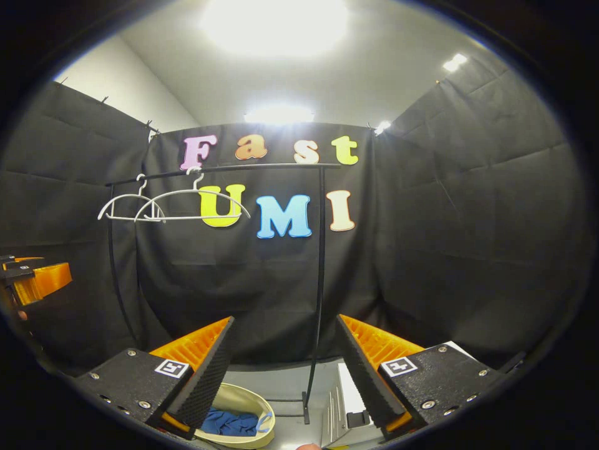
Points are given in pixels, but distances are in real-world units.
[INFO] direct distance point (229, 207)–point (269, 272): 0.54 m
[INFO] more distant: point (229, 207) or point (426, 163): point (229, 207)
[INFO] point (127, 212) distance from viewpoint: 1.00 m
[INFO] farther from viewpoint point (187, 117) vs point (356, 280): point (187, 117)
